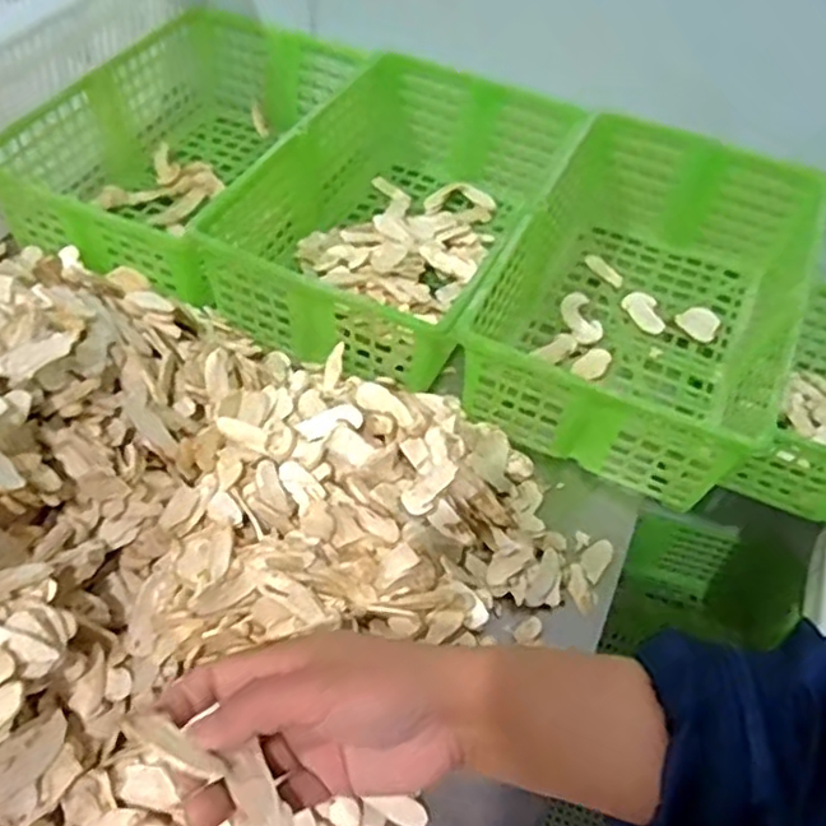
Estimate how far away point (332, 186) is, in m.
0.636
